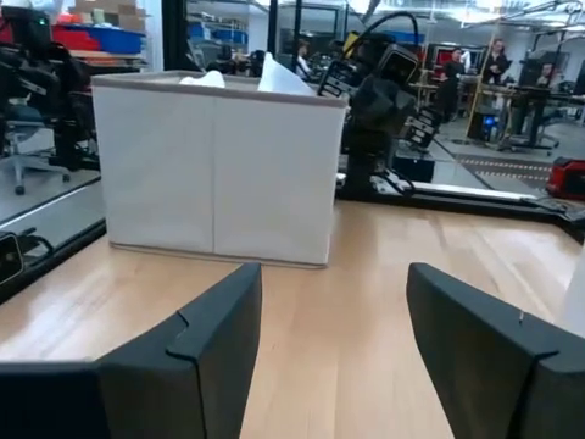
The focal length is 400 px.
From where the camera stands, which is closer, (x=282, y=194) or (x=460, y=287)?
(x=460, y=287)

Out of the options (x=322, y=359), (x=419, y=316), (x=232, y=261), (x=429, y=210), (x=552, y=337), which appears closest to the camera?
(x=552, y=337)

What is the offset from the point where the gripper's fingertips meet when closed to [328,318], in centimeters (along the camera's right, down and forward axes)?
(2.6, 8.9, 31.4)

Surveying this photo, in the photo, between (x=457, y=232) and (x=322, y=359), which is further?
(x=457, y=232)

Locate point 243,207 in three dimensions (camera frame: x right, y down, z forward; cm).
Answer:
(-6.1, -1.4, 48.9)

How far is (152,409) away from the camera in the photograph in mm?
45

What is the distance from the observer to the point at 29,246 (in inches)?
18.55

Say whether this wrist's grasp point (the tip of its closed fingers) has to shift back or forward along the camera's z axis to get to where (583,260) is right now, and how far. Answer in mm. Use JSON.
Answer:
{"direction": "forward", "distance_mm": 71}

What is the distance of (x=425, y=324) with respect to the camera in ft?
0.303

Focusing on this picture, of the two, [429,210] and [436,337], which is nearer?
[436,337]

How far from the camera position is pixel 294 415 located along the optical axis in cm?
31.0

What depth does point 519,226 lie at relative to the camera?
70.4cm

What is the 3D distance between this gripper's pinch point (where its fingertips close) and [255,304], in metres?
0.026

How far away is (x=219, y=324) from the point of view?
70 mm

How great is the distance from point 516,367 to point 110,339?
382 mm

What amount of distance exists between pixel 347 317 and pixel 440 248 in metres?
0.248

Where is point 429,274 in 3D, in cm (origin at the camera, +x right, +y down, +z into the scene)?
(3.3, 1.3, 9.4)

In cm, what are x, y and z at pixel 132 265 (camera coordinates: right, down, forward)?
(-20.2, 5.8, 49.8)

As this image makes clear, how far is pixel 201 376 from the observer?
6.1cm

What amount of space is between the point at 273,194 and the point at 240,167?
51 mm

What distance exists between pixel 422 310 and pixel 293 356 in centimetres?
29.6

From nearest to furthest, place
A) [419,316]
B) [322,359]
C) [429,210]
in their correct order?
[419,316] < [322,359] < [429,210]

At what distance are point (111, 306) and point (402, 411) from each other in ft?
1.002

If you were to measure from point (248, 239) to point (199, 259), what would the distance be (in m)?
0.071

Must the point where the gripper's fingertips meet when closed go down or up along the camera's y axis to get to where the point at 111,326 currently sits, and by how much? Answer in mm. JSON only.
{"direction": "down", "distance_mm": 87}

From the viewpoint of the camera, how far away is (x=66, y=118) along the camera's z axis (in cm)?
83.0

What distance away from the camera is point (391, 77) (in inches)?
22.42
